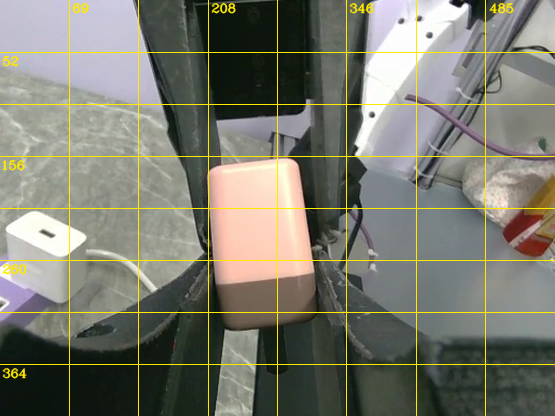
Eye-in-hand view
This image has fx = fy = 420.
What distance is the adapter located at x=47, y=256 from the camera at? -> 32.1 centimeters
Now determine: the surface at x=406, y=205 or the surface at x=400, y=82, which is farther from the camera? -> the surface at x=406, y=205
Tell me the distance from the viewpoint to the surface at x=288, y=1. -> 14.6 centimeters
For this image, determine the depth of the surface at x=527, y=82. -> 74.1 centimeters
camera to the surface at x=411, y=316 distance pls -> 50.7 centimeters
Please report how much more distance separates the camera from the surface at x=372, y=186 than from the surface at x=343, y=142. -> 61.2 centimeters
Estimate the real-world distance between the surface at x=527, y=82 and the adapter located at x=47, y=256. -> 80.5 centimeters
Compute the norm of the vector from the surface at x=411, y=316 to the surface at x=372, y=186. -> 29.0 centimeters
